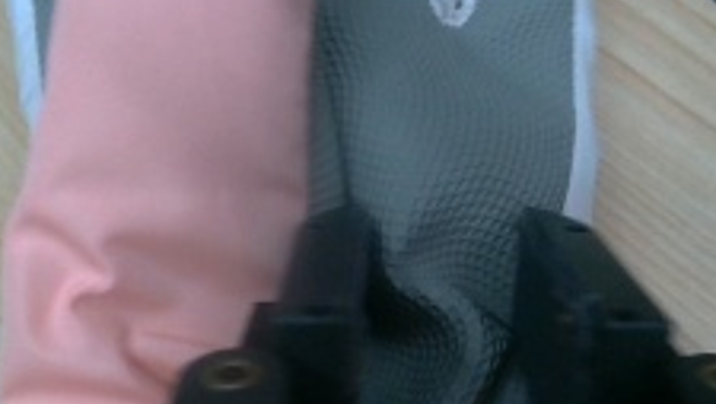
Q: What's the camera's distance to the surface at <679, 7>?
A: 6.3 inches.
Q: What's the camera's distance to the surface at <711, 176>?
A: 5.6 inches.
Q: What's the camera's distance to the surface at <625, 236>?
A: 5.3 inches.
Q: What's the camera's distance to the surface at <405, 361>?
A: 3.7 inches.
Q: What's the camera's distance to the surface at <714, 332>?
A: 5.0 inches.
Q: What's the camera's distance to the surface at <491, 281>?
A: 3.9 inches.
